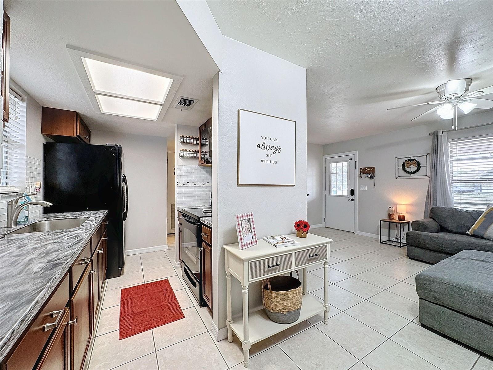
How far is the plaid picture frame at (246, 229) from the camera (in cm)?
171.3
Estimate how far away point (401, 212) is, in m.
4.523
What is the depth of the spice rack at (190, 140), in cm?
345.7
